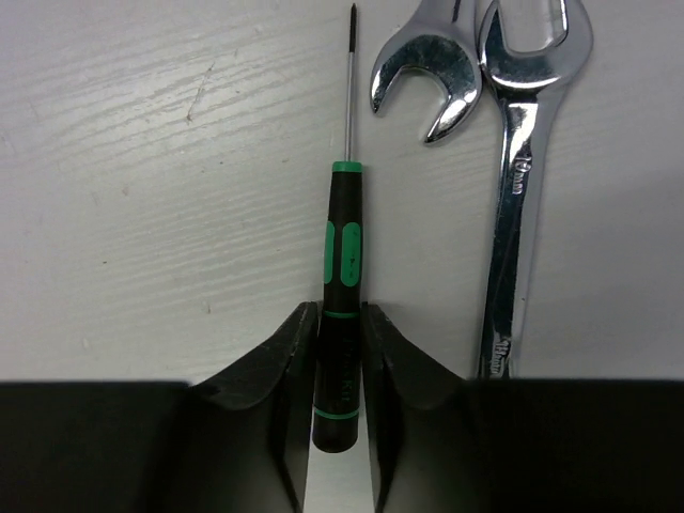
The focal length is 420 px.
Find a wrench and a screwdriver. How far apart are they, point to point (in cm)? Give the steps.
Wrench: at (433, 45), depth ≈ 12.7 cm
Screwdriver: at (338, 347), depth ≈ 13.6 cm
Offset across the image ≈ 9.8 cm
Depth offset = 13.6 - 12.7 = 0.9 cm
Straight-line distance = sqrt(offset across the image^2 + depth offset^2) = sqrt(9.8^2 + 0.9^2) = 9.8 cm
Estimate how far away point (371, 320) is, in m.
0.121
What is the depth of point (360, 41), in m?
0.132
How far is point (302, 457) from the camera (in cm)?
9.3
